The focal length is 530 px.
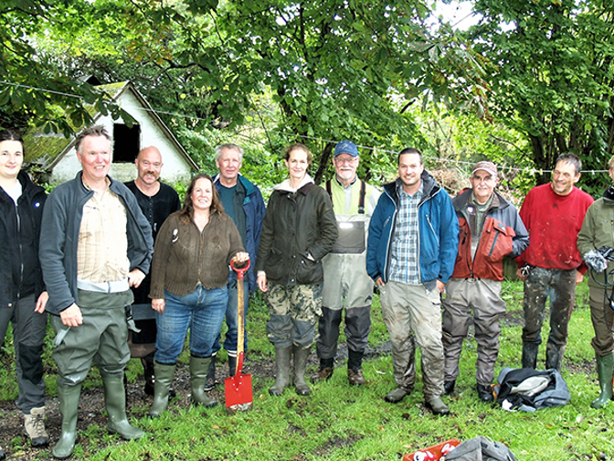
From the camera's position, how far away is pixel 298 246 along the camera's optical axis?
4372mm

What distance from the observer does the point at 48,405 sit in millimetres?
4358

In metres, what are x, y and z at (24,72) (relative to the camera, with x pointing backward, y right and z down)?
(-6.33, -3.36, -1.87)

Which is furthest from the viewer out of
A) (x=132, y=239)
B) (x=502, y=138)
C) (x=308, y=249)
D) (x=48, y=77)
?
(x=502, y=138)

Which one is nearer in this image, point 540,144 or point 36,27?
point 36,27

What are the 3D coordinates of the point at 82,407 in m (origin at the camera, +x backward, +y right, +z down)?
(-4.33, -1.82, 1.44)

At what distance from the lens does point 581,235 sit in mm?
4437

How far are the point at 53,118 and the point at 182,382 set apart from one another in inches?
153

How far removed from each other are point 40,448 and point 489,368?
11.6 feet

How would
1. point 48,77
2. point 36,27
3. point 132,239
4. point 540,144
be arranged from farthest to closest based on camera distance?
point 540,144, point 36,27, point 48,77, point 132,239

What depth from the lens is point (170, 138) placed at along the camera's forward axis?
17.9 m

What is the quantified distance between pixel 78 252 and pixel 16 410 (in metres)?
1.74

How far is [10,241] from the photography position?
335cm

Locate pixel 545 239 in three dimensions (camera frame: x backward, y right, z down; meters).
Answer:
(-4.67, 2.12, 0.08)

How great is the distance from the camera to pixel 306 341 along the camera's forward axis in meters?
4.55

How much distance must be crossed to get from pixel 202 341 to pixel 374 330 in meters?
3.53

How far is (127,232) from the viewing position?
3.68 m

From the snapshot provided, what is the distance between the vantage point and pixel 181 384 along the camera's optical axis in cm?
492

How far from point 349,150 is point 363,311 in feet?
4.68

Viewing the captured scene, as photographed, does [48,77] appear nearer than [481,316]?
No

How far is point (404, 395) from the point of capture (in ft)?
14.9

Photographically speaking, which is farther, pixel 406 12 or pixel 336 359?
pixel 336 359

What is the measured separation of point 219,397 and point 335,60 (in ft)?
15.3
